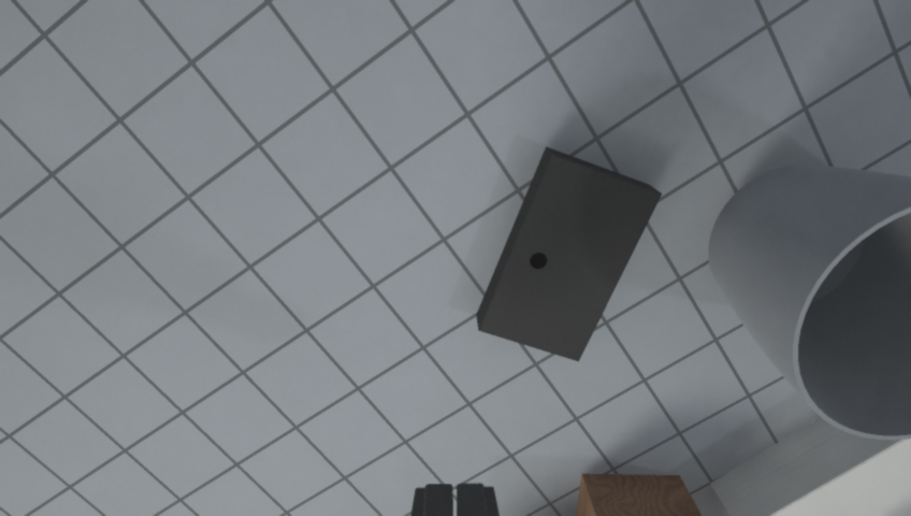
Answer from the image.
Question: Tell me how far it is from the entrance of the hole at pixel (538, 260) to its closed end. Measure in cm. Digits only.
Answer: 0.8

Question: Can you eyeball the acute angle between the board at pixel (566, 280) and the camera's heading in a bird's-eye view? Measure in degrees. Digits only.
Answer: 25

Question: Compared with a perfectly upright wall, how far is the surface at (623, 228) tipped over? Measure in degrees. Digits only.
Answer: 90

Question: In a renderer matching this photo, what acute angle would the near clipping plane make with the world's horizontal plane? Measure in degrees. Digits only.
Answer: 21

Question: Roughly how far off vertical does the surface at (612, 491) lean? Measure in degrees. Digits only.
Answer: 0

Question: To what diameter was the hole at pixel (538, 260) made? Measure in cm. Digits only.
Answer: 0.6

